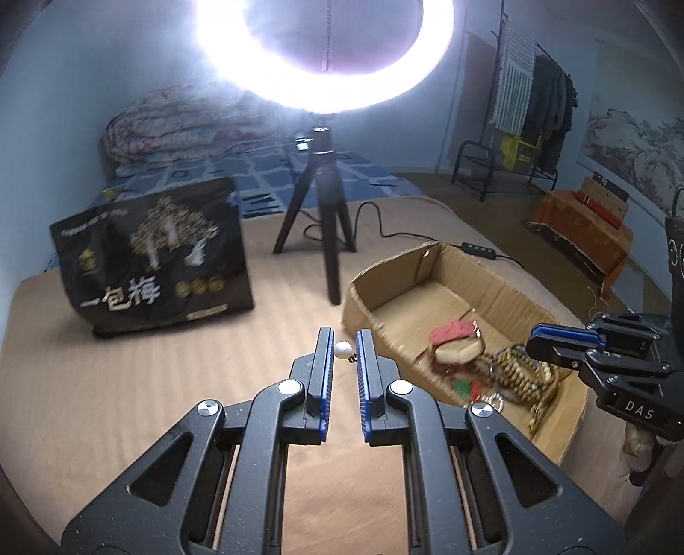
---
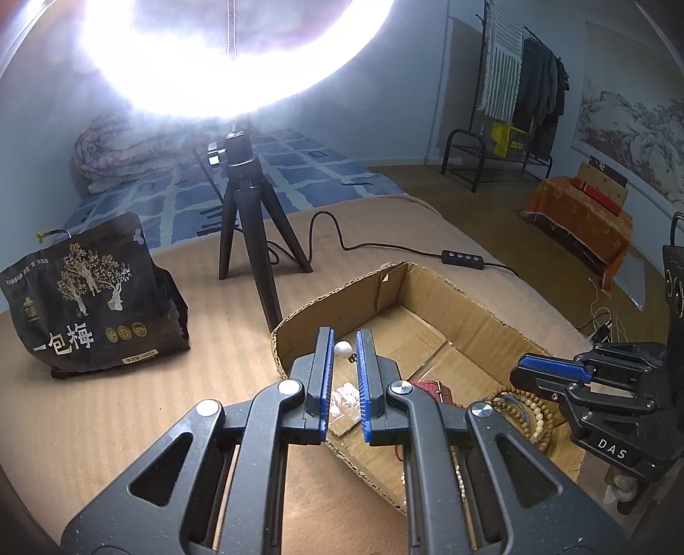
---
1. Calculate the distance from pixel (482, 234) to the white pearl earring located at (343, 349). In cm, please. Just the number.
126.2
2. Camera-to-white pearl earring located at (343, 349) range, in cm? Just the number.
12.5
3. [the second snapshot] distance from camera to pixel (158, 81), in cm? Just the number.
12.2
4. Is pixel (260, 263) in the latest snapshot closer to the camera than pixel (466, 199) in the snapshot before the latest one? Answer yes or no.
yes
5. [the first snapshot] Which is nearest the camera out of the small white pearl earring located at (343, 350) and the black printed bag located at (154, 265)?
small white pearl earring
